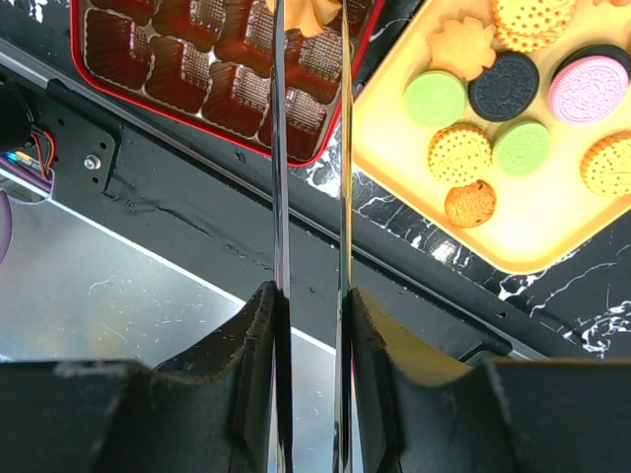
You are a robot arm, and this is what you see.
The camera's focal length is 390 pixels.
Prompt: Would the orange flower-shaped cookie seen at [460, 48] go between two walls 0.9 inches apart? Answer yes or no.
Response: No

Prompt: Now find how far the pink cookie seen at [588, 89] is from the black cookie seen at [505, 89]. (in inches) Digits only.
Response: 2.0

